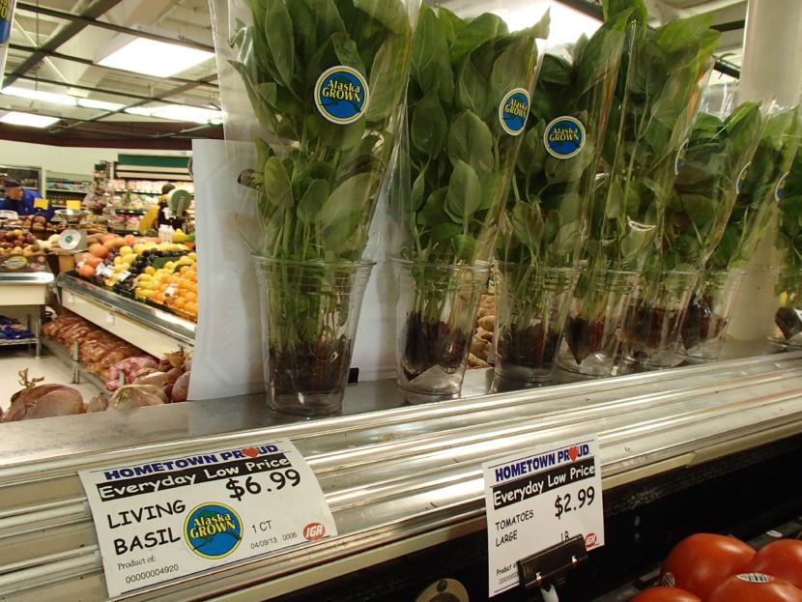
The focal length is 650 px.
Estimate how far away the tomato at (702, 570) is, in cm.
51.5
